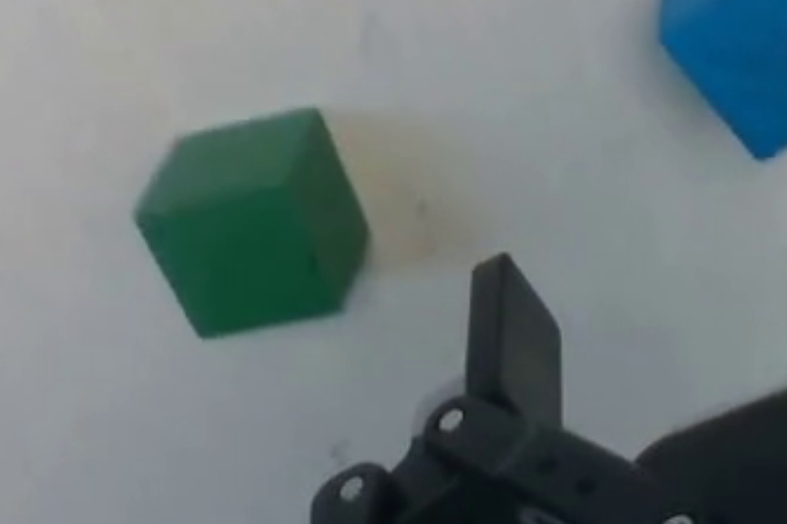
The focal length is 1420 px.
(1) Which piece, left or right, would the green block at (250, 215) land in if the picture were sliced top to bottom at a point between the green block at (250, 215) and the blue block at (776, 10)?
Solution: left
(2) Someone behind the camera has a finger on the blue block at (776, 10). Should I tell them to slide it right or left to reach the green block at (250, 215)?
Solution: left
